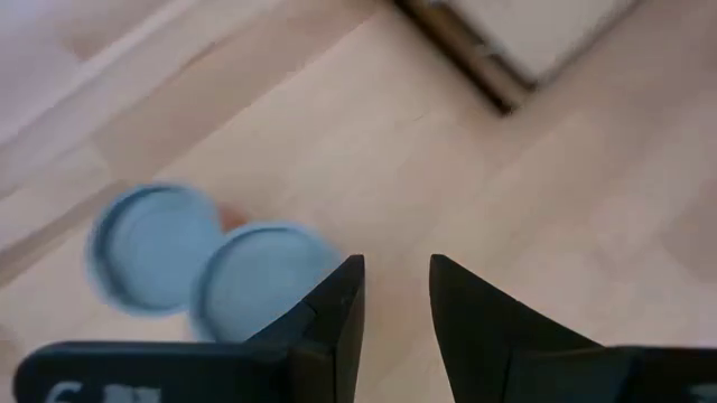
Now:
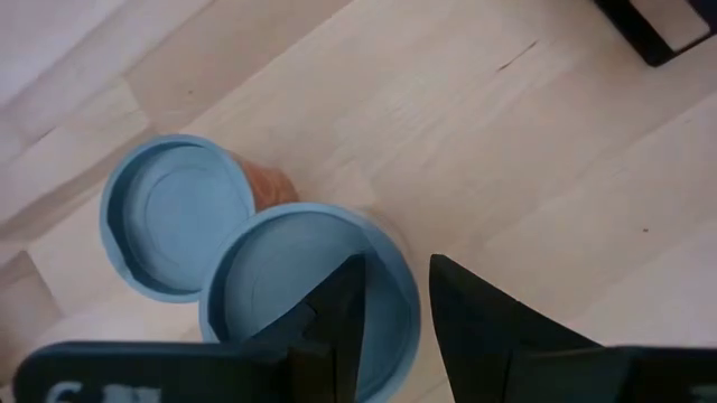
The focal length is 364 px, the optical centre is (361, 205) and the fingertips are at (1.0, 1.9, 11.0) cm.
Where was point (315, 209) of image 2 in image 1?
[276, 226]
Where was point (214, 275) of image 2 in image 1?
[195, 289]
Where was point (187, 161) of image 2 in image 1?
[161, 204]
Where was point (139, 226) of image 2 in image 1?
[119, 260]
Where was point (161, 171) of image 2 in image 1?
[138, 214]
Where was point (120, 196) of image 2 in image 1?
[104, 236]
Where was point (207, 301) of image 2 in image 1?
[192, 311]
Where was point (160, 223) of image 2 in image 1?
[139, 255]
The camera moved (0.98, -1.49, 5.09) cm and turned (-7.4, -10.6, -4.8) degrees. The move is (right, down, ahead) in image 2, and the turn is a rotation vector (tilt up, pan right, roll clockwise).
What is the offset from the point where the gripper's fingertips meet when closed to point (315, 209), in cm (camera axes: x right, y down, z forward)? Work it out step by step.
Match in image 1: (276, 226)
Lens distortion: small
With the camera's turn undone = (276, 226) rotated by (7.4, 10.6, 4.8) degrees = (345, 175)
Disparity in y = 175 - 209 = -34 px
Pixels from centre = 175 - 205 = -30 px
Depth = (focal length * move down - pixels from centre * move ahead) / disparity = (364 * (-1.49) - (-30) * 5.09) / (-34) = (-542.36 - (-152.7)) / (-34) = -389.66 / (-34) = 11.5 cm
Right of the camera = (x - centre x) * depth / focal length = (315 - 361) * 11.5 / 364 = -1.5 cm
Down from the camera = (y - centre y) * depth / focal length = (209 - 205) * 11.5 / 364 = 0.1 cm
From the fingertips = (right, down, depth) - fingertips = (-1.5, 0.1, 11.5) - (1.0, 1.9, 11.0) = (-2.5, -1.8, 0.5) cm
Between the fingers? maybe
